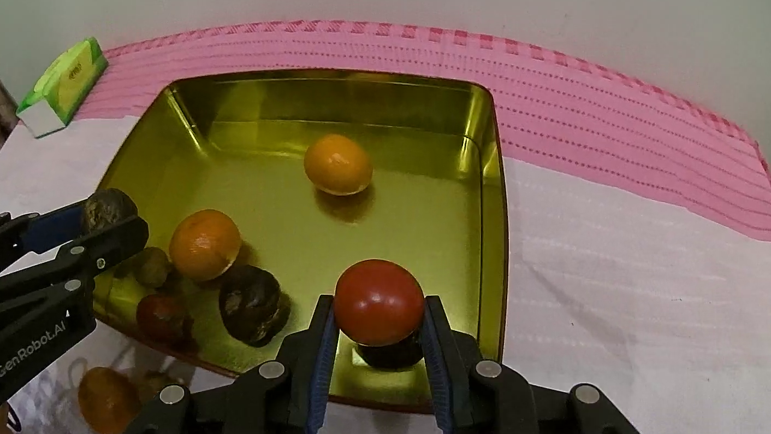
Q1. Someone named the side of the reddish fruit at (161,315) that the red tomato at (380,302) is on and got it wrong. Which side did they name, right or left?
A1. Left

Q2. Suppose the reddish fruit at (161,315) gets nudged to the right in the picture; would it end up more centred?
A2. Yes

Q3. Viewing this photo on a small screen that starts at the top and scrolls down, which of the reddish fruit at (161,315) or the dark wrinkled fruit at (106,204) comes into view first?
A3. The dark wrinkled fruit

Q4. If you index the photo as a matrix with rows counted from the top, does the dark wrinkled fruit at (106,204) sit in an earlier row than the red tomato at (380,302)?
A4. Yes

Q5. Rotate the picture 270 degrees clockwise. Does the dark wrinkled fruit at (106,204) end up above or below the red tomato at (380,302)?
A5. Below

